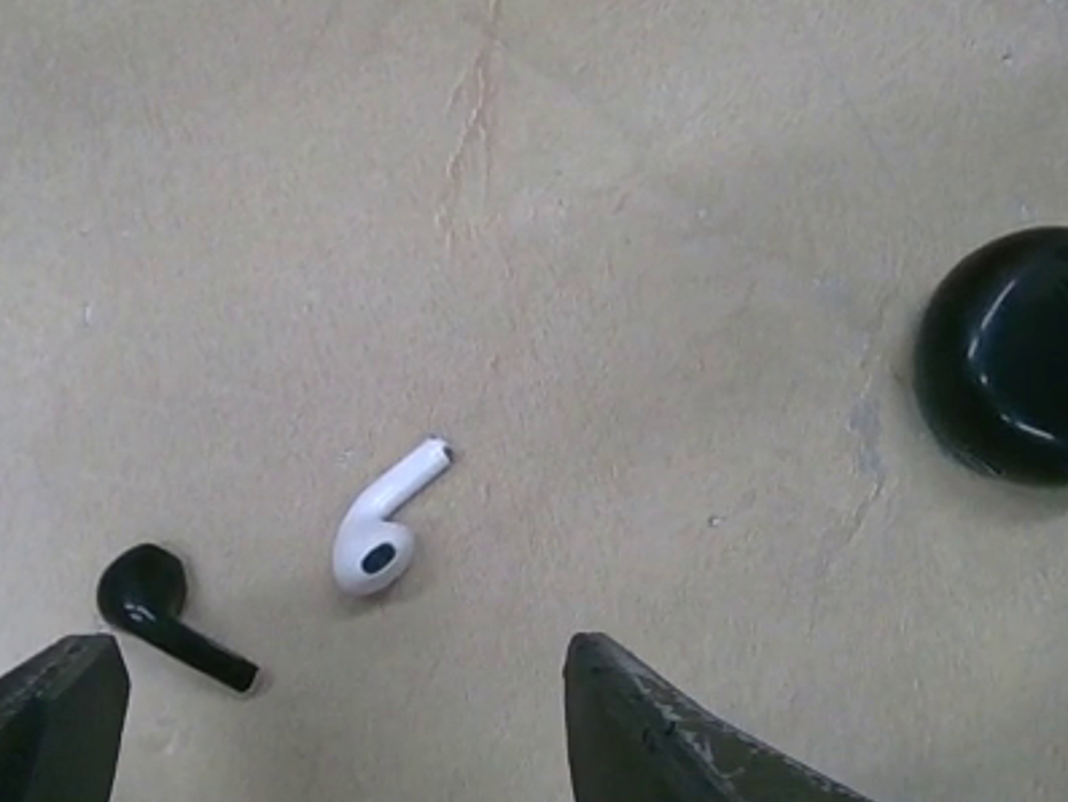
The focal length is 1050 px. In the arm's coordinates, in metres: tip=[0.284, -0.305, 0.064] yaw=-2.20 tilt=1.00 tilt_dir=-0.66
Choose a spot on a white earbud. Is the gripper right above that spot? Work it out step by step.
White earbud: at (375, 547)
Spot straight below the gripper: (333, 659)
Error right in the picture ≈ 0.007 m
Error up in the picture ≈ 0.019 m
Picture right, in the arm's axes = (cos(yaw), sin(yaw)) = (cos(-2.20), sin(-2.20)) = (-0.589, -0.808)
Picture up, in the arm's axes = (-sin(yaw), cos(yaw)) = (0.808, -0.589)
Move = error right × picture right + error up × picture up = 0.007 × (-0.589, -0.808) + 0.019 × (0.808, -0.589) = (0.011, -0.017) m
Goal = tip + move = (0.284, -0.305) + (0.011, -0.017) = (0.295, -0.322) m
Distance to move = √(0.011² + (-0.017)²) = 0.02025 m
Lined up (within 0.02 m)? 0.02025 ≥ 0.02, so no
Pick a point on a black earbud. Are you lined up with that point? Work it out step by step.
Black earbud: at (143, 588)
Spot straight below the gripper: (333, 659)
Error right in the picture ≈ -0.032 m
Error up in the picture ≈ 0.012 m
Picture right, in the arm's axes = (cos(yaw), sin(yaw)) = (cos(-2.20), sin(-2.20)) = (-0.589, -0.808)
Picture up, in the arm's axes = (-sin(yaw), cos(yaw)) = (0.808, -0.589)
Move = error right × picture right + error up × picture up = -0.032 × (-0.589, -0.808) + 0.012 × (0.808, -0.589) = (0.029, 0.019) m
Goal = tip + move = (0.284, -0.305) + (0.029, 0.019) = (0.313, -0.286) m
Distance to move = √(0.029² + 0.019²) = 0.035 m
Lined up (within 0.02 m)? 0.035 ≥ 0.02, so no
